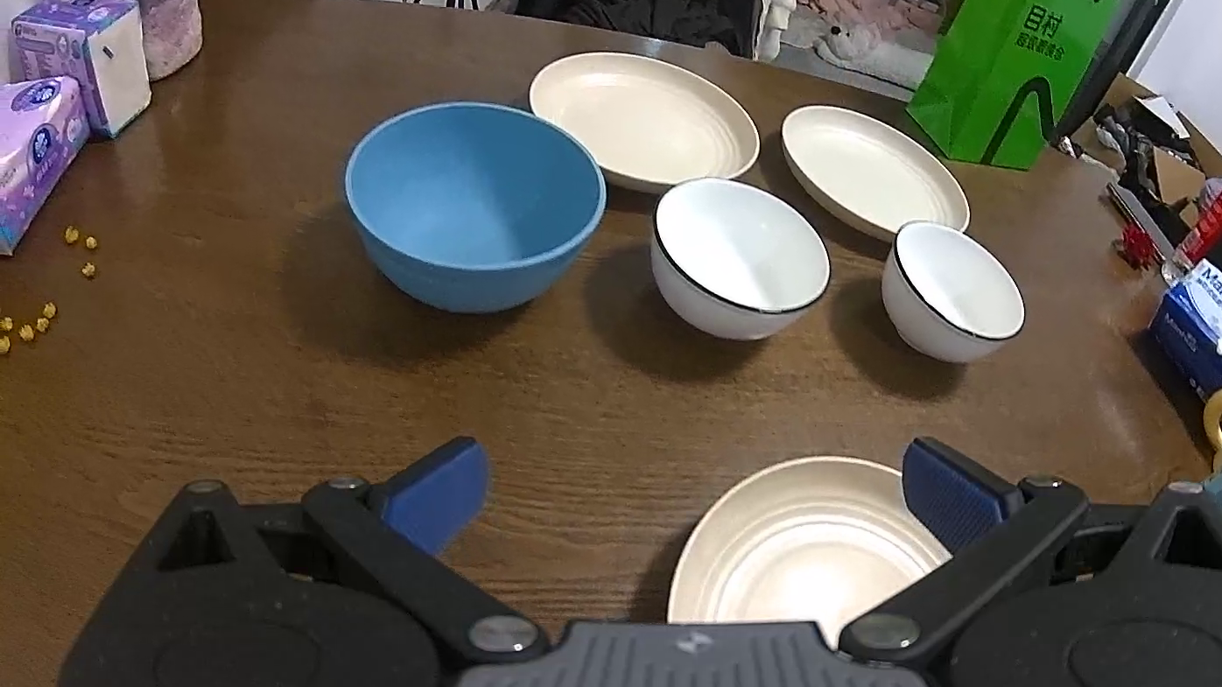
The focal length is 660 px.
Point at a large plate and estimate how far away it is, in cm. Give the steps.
Location: (658, 127)
Edges: (530, 101), (759, 147)
Apparent size = √((759 − 530)² + (147 − 101)²) = 234 px
Physical size ≈ 19.9 cm
Depth = focal length × physical size / apparent size = 660 × 19.9 / 234 = 56.1 cm
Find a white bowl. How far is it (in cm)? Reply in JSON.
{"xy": [741, 265], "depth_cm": 45.7}
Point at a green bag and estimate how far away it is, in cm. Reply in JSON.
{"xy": [1014, 56], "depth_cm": 65.6}
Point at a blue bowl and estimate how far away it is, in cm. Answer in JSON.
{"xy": [474, 202], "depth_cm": 41.6}
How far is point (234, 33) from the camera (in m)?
0.507
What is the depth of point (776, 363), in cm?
42.6
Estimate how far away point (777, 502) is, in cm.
33.4
